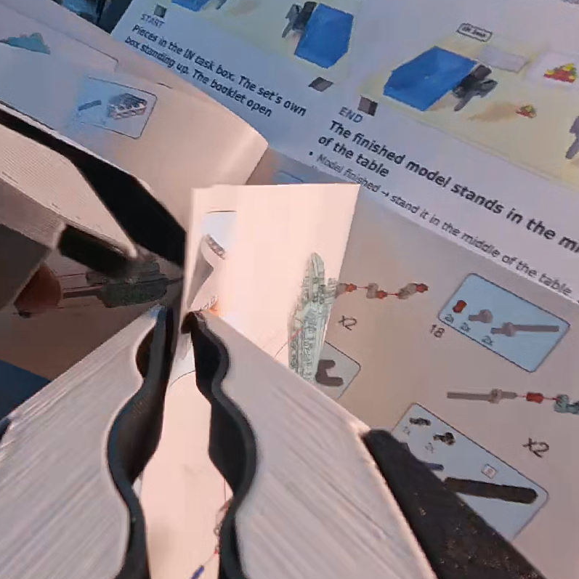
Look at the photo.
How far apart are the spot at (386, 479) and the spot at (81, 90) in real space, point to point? 222 millimetres
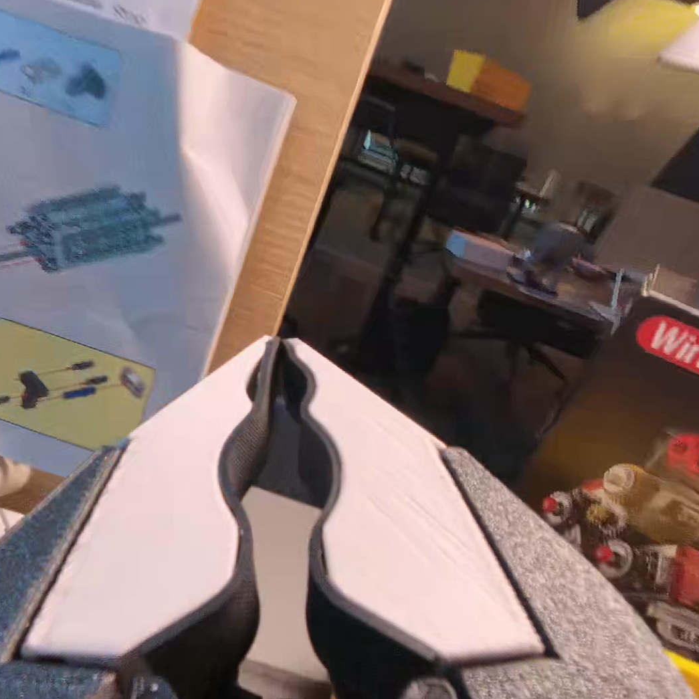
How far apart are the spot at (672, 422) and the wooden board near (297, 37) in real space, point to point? 262 millimetres
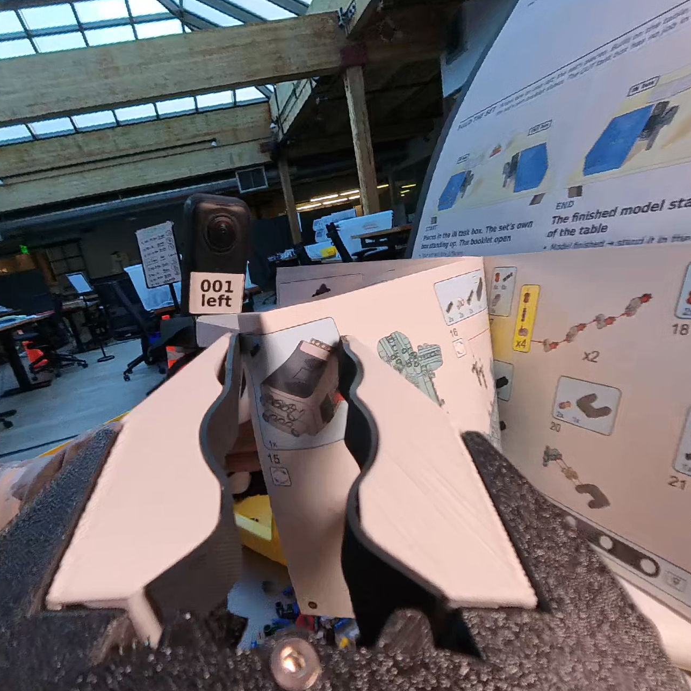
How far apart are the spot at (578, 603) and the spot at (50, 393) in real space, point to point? 5499 millimetres
